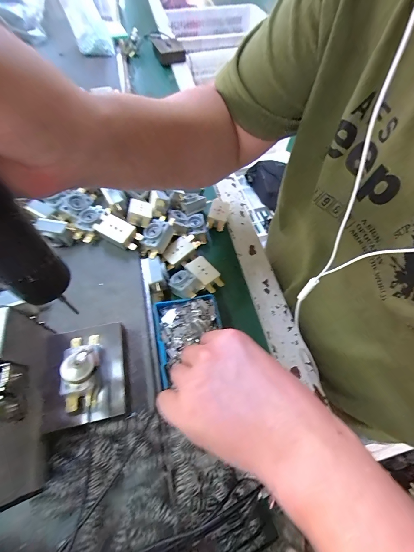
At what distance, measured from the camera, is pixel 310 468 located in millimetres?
127

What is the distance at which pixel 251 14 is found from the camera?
1376 millimetres

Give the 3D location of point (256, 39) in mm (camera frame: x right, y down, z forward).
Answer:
(45, -212, 225)

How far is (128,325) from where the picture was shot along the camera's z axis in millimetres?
265

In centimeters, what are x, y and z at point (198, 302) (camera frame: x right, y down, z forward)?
(-1.0, 3.1, 29.0)

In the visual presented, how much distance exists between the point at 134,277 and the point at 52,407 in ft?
0.481

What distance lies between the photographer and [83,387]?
0.202 m

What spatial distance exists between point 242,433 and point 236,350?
0.049 m

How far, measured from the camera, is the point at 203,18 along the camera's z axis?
130.9 centimetres

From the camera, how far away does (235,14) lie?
4.508 ft

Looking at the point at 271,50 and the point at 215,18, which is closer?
the point at 271,50

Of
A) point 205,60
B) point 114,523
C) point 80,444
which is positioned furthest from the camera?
point 205,60

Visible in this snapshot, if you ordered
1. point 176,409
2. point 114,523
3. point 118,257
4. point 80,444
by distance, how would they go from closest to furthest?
point 176,409
point 114,523
point 80,444
point 118,257

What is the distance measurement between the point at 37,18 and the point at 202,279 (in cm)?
76.9

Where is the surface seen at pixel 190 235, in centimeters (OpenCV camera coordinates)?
(-2.2, -5.5, 34.2)

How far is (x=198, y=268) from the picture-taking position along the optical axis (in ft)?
1.034

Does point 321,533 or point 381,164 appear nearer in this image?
point 321,533

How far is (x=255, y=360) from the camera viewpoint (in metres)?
0.172

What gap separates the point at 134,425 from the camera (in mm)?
214

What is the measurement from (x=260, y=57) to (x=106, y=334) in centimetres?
28.7

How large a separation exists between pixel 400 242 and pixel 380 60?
127 mm

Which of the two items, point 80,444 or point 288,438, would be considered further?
point 80,444

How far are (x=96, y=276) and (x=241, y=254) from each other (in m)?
0.191
